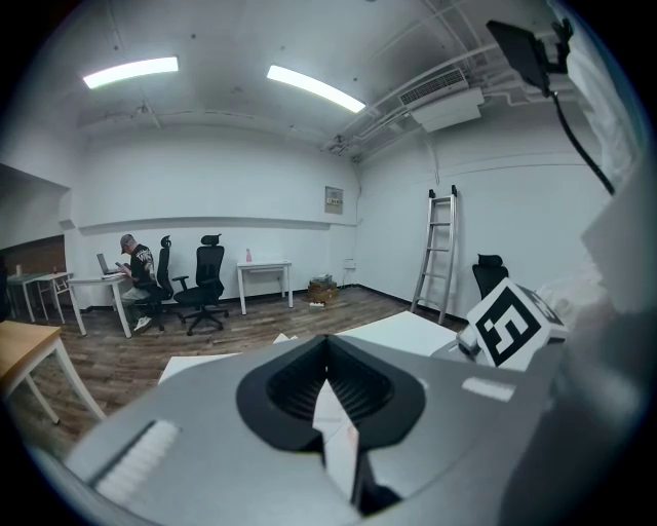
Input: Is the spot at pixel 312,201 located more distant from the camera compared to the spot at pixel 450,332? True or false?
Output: true
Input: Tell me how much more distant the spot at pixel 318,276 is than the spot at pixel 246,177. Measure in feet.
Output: 2.3 feet
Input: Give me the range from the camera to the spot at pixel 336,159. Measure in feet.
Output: 8.4 feet
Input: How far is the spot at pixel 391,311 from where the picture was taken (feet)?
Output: 6.6 feet
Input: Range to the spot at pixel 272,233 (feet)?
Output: 7.6 feet
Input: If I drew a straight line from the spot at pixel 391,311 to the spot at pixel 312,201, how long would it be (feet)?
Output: 6.9 feet
